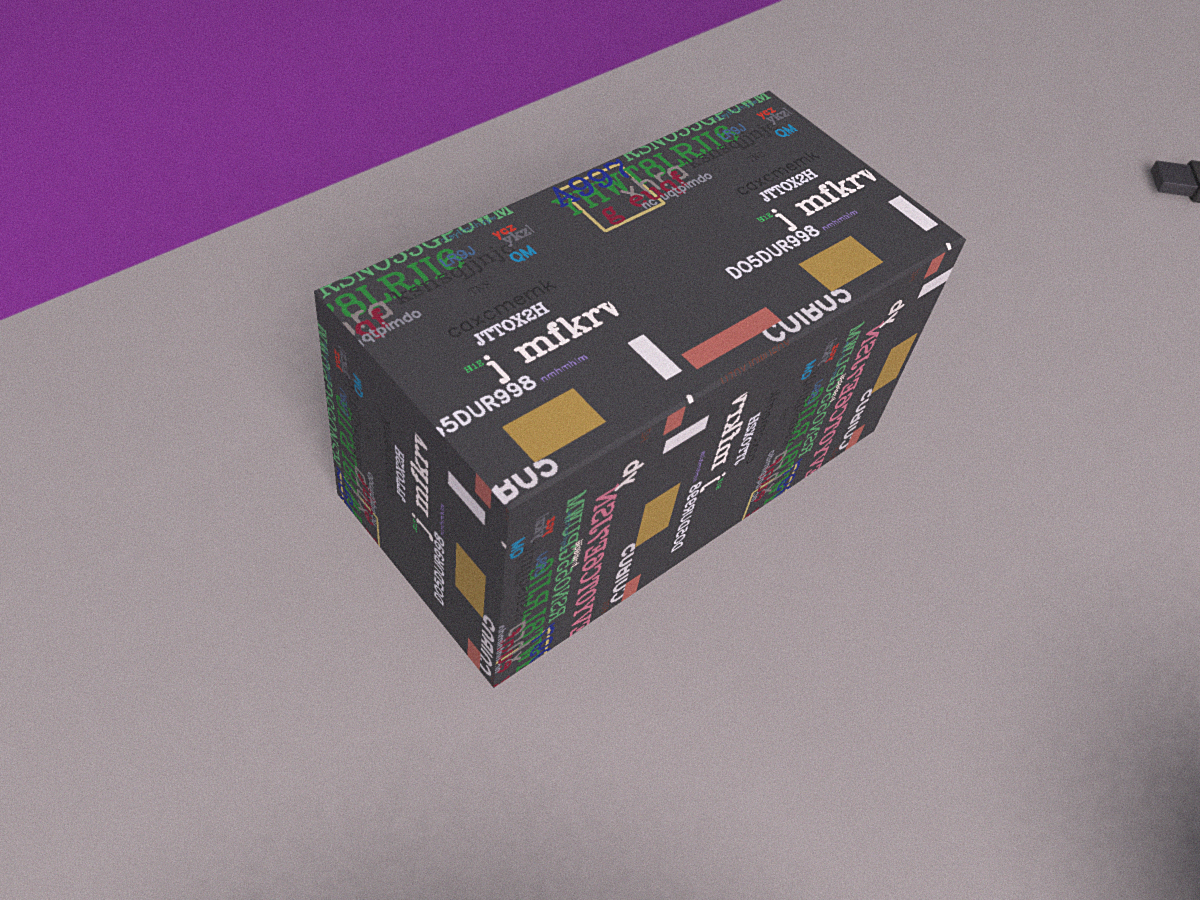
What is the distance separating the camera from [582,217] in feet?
0.814

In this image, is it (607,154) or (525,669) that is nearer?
(525,669)

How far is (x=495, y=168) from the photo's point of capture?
36.4 cm

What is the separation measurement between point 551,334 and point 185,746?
11.5cm

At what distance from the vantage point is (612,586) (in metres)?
0.261

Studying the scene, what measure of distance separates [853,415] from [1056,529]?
63 millimetres

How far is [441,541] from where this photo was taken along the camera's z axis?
0.237 meters

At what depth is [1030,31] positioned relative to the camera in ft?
1.480

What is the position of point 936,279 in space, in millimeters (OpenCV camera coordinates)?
(77, -39, 264)

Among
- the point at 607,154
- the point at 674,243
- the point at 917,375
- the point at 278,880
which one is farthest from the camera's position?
the point at 607,154

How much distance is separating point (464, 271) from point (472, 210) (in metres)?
0.123

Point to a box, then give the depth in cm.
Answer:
[620,368], 22.3 cm

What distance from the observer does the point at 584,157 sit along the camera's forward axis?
14.67 inches

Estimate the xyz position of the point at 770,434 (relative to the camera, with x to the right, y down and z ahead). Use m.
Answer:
(0.039, -0.004, 0.261)

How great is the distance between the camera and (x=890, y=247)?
0.253 meters

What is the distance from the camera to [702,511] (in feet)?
0.874

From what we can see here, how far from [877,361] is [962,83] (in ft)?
0.649

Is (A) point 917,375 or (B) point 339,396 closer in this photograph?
(B) point 339,396
